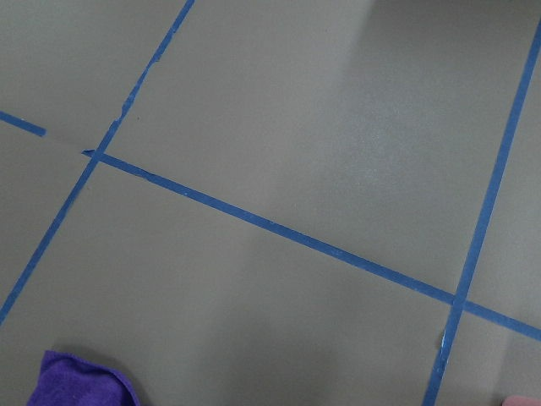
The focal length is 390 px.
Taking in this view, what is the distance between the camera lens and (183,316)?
378 millimetres

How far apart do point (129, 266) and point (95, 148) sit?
0.141m

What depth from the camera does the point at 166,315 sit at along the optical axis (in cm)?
38.0

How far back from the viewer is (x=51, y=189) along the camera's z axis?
0.425m

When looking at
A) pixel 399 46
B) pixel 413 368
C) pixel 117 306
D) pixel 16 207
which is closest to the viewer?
pixel 413 368

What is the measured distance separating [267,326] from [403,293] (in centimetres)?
13.3

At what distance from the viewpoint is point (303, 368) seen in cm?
35.9

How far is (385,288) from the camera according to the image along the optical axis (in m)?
0.375

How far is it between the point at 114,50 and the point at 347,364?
0.437 m

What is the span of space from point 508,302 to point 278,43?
36.5cm

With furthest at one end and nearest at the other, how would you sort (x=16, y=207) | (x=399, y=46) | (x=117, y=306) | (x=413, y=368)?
(x=399, y=46) → (x=16, y=207) → (x=117, y=306) → (x=413, y=368)

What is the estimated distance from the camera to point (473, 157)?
40.6 centimetres

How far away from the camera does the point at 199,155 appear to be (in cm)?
42.6

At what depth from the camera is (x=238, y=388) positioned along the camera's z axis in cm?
35.7

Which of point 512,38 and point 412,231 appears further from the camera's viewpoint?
point 512,38

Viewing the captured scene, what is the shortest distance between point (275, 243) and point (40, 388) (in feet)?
0.819

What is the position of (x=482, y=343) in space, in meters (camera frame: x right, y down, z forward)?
(0.192, 0.129, 0.355)

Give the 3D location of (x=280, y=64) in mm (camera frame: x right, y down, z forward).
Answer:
(10, -159, 453)

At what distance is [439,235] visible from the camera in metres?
0.386

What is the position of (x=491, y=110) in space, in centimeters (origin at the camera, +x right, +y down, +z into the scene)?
(23.7, -9.8, 42.0)

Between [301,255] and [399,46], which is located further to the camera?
[399,46]

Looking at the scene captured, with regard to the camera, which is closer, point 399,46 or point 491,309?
point 491,309

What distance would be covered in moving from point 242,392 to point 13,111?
1.333 ft
